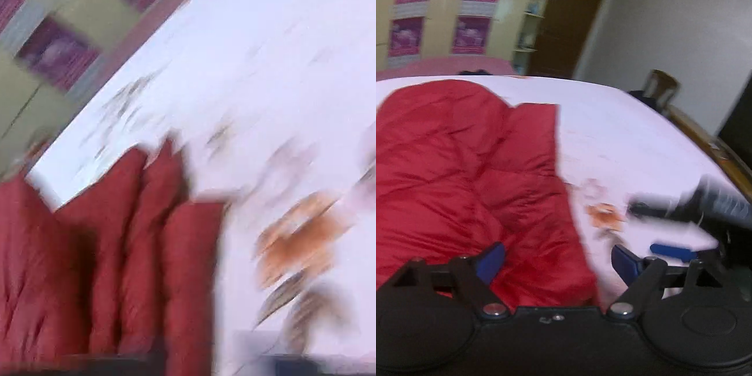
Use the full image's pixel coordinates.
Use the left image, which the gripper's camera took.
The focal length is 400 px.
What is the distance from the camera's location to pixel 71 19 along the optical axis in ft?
7.83

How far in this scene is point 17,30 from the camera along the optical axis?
92.47 inches

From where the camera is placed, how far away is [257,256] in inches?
10.14

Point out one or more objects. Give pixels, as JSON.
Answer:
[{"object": "jacket", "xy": [100, 275]}]

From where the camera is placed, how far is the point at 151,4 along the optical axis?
2.42 m

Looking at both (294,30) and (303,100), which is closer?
(303,100)

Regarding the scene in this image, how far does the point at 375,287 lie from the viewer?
0.18m

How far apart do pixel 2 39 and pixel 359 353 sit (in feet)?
9.16

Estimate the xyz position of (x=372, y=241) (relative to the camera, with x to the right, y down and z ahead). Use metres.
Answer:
(0.102, 0.027, 0.201)

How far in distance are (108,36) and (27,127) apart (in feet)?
2.95

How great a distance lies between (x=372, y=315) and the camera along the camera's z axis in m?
0.18

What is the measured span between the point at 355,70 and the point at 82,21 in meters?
2.50

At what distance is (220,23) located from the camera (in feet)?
1.76

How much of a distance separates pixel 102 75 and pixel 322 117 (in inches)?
77.14

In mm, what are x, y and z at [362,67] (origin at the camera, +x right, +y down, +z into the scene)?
(134, -98, 279)

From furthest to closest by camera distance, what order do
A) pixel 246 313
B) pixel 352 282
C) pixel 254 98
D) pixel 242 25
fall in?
1. pixel 242 25
2. pixel 254 98
3. pixel 246 313
4. pixel 352 282

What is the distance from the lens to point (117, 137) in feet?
1.85

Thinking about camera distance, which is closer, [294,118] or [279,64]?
[294,118]
